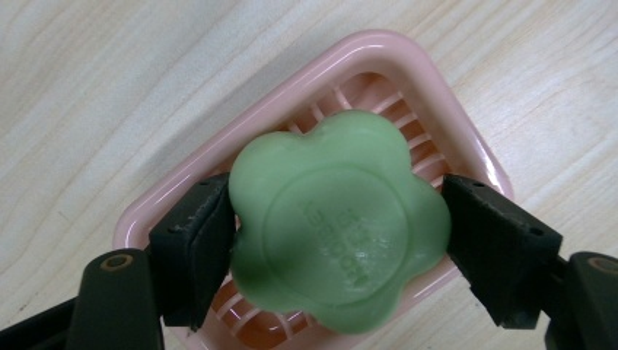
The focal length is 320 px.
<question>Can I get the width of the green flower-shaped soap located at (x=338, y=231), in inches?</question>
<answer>2.0 inches</answer>
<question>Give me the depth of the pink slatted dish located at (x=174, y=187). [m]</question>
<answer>0.104 metres</answer>
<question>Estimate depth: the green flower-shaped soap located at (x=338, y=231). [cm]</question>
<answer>7.1 centimetres</answer>
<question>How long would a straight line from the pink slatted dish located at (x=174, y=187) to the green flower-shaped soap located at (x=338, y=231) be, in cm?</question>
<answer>6.1 centimetres</answer>
